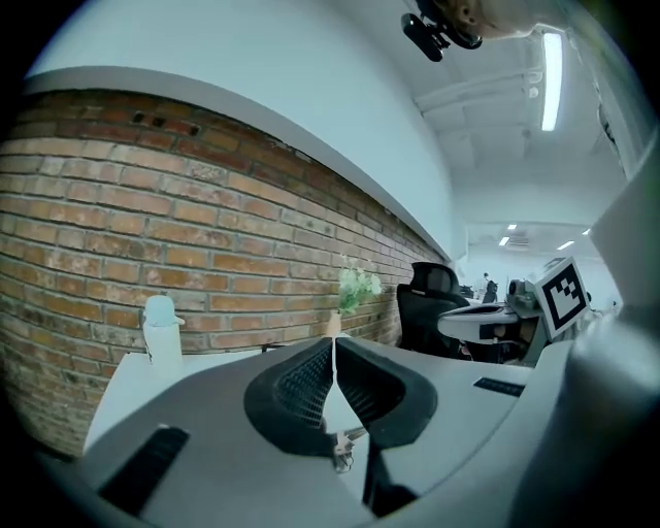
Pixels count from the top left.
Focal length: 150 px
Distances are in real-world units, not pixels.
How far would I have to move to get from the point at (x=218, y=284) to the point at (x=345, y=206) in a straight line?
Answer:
57.2 centimeters
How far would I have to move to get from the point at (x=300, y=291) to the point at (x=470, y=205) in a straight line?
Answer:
288.5 centimeters
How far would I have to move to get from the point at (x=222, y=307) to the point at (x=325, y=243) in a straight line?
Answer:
41.7 centimeters
